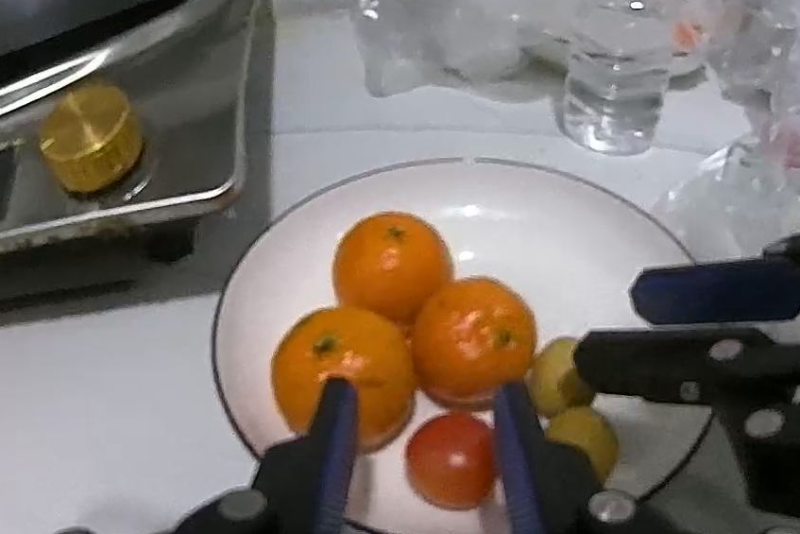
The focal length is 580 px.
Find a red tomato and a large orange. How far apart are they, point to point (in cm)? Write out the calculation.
Red tomato: at (448, 459), depth ≈ 14.9 cm
Large orange: at (353, 344), depth ≈ 16.1 cm
Gap in the image plane ≈ 4.0 cm
Depth gap = 16.1 - 14.9 = 1.2 cm
Total distance = √(gap in the image plane² + depth gap²) = √(4.0² + 1.2²) = 4.2 cm
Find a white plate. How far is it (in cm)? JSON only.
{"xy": [557, 237], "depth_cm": 24.2}
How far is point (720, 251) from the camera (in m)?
0.244
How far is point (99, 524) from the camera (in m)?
0.159
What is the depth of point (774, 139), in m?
0.277
